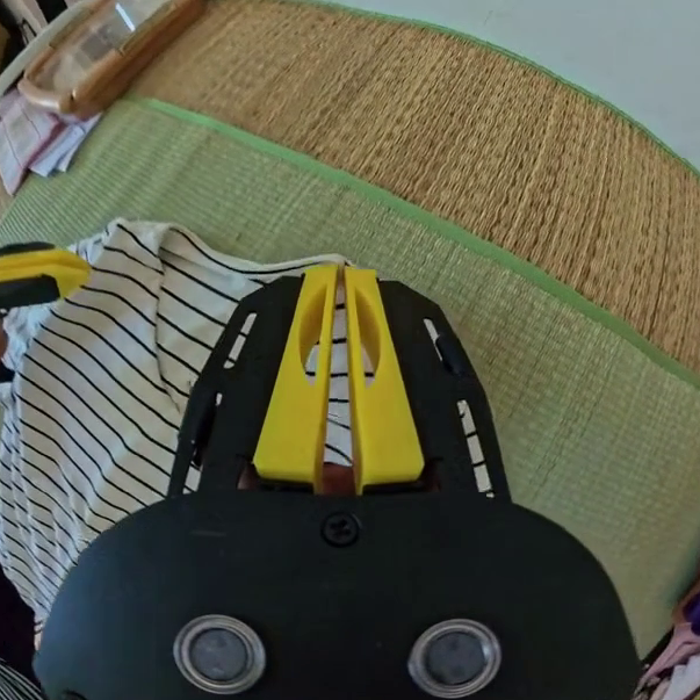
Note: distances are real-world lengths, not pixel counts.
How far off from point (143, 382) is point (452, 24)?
0.516 meters

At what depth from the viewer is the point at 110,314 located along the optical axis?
26.2 cm

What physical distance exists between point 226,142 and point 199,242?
0.120 meters

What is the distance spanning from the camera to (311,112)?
0.271 m

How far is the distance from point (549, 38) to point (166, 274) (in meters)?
0.465

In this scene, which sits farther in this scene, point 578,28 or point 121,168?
point 121,168

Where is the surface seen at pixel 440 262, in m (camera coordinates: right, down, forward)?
(0.074, -0.069, 0.252)

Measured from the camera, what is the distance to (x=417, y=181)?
10.19 inches

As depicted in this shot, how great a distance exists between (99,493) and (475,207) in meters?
0.452

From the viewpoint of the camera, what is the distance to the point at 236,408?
7.3cm

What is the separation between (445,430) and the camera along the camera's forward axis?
72 millimetres

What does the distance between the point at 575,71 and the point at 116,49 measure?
1.986 feet

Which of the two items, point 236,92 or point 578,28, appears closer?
point 578,28

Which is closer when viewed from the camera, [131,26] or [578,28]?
[578,28]

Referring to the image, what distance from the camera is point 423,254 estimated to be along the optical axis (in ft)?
0.833

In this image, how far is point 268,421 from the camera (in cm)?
7.1

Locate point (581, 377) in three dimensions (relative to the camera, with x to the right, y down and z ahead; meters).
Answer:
(0.191, 0.032, 0.235)

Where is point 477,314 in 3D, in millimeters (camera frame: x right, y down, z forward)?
(101, -26, 247)

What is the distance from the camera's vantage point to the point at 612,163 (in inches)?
9.22

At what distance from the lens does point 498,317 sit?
0.245m

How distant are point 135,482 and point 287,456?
11.18 inches
